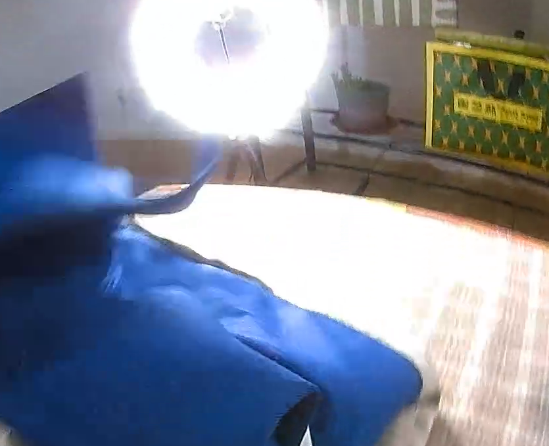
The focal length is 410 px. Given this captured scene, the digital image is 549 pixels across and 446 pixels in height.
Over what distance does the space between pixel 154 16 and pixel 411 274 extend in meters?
0.550

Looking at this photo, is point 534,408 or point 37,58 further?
point 37,58

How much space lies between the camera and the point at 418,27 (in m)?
0.909

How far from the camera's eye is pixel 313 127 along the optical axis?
1.190m

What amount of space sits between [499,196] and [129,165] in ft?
5.062

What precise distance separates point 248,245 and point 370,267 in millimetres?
163

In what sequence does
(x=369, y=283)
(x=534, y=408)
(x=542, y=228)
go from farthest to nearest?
(x=542, y=228) → (x=369, y=283) → (x=534, y=408)

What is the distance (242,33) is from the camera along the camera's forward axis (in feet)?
2.063

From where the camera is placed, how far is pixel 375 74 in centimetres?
107.0

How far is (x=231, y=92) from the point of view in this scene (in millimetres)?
673

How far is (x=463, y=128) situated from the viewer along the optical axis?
0.860 m

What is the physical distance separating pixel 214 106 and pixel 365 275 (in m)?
0.410

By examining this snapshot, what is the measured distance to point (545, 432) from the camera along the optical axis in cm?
23.6

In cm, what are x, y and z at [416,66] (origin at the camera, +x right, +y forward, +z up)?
(37.0, 98.4, 43.7)

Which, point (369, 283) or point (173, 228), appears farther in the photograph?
point (173, 228)

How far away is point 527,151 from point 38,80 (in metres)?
2.414

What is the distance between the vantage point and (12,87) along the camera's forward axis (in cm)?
192.1

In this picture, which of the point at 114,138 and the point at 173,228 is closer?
the point at 173,228

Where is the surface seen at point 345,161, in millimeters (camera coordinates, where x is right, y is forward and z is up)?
(238, 1359, 215)

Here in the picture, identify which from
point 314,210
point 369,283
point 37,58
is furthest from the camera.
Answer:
point 37,58

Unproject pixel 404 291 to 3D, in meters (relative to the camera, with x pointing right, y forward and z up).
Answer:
(0.137, 0.408, -0.068)

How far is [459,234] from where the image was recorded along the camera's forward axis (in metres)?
0.479

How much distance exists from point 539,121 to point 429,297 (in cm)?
63.6
